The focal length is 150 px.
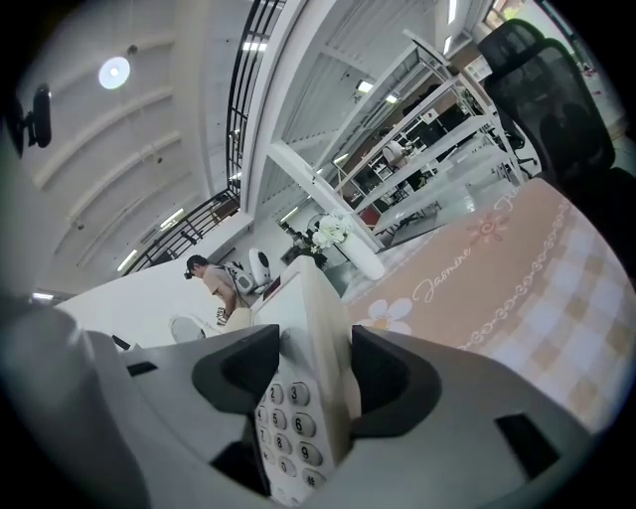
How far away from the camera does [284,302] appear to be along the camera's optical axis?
10.9cm

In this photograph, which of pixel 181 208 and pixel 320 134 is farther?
pixel 181 208

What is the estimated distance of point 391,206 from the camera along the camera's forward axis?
2343mm

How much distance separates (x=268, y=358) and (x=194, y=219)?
189.23 inches

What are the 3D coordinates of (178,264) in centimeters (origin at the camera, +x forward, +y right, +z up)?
(176.4, -204.0, -16.9)

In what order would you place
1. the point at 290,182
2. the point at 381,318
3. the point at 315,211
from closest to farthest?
the point at 381,318, the point at 290,182, the point at 315,211

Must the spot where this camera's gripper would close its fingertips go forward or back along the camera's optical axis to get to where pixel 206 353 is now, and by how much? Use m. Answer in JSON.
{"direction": "back", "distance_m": 0.058}

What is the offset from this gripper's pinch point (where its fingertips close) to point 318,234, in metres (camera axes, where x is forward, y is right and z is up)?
(0.315, 0.014, 0.108)

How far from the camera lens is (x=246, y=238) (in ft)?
15.08

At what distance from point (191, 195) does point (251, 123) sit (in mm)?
4929

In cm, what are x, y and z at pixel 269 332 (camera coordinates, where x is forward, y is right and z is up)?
(8.8, -3.0, -5.1)

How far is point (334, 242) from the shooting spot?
0.41 meters

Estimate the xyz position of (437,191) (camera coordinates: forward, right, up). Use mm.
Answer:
(1383, 1412, 722)

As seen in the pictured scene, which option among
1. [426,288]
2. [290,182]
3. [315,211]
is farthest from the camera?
[315,211]

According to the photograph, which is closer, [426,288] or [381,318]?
[426,288]

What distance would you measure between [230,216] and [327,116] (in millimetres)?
3501

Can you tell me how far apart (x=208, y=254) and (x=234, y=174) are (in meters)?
2.16

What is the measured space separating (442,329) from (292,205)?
5347mm

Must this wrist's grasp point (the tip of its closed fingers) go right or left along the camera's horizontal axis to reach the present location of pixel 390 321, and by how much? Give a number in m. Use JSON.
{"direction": "right", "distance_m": 0.174}

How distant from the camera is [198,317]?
1620 mm

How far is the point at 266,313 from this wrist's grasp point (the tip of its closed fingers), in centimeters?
3.7

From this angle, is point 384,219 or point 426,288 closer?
point 426,288

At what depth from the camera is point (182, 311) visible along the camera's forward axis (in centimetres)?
153.4

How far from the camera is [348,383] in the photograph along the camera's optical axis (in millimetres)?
78

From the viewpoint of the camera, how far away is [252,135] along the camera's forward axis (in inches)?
71.39

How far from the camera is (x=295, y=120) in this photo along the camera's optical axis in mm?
2110

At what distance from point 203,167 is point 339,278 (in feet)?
16.73
